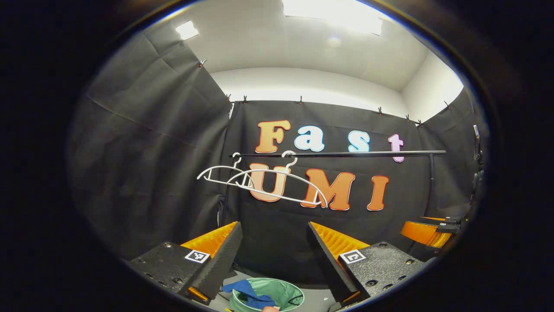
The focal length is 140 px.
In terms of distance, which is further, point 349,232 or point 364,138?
point 364,138

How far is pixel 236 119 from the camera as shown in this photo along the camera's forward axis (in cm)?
123.6

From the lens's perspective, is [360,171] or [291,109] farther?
[291,109]

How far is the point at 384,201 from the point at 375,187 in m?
0.142

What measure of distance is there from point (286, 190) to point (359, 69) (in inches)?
96.11

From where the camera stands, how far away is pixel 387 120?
87.3 centimetres

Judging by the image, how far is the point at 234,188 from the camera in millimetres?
1065

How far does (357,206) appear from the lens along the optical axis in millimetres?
792

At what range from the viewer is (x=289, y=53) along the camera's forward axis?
1674 mm

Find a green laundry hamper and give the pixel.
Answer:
(291,289)

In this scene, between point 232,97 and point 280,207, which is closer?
point 280,207

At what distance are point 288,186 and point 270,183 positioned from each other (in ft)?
0.424

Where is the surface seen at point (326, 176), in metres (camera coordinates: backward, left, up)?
(-0.911, -0.351, -0.146)

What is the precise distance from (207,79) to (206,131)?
500 millimetres

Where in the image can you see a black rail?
(355, 154)

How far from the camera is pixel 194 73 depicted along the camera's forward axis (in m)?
0.689

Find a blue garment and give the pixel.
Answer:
[244, 288]

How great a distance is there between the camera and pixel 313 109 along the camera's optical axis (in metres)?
1.090

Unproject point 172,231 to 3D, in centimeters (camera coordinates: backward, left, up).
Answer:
(-54.9, 64.8, -52.1)

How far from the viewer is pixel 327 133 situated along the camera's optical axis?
99.8 cm
